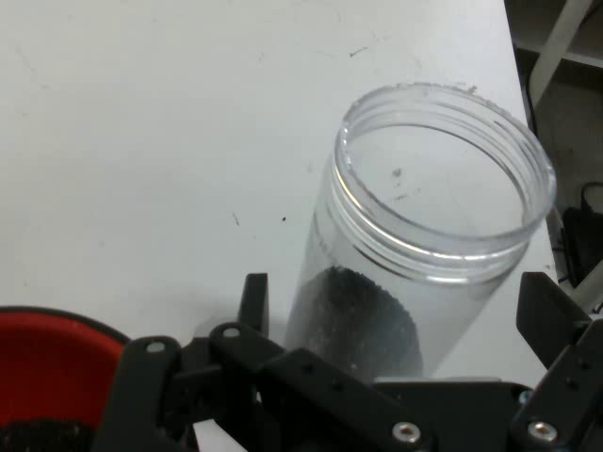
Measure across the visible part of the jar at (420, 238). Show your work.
Physical size ~ 5.8 cm
Opposite edges: (319, 194), (505, 275)
Apparent size = sqrt((505 - 319)**2 + (275 - 194)**2) = 203 px
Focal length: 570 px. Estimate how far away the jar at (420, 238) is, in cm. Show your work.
Depth = focal length * physical size / apparent size = 570 * 5.8 / 203 = 16.3 cm
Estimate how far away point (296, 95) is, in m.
0.44
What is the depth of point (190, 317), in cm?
31.7
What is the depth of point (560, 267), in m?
1.08
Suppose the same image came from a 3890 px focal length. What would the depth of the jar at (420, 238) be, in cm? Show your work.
Depth = focal length * physical size / apparent size = 3890 * 5.8 / 203 = 111.1 cm
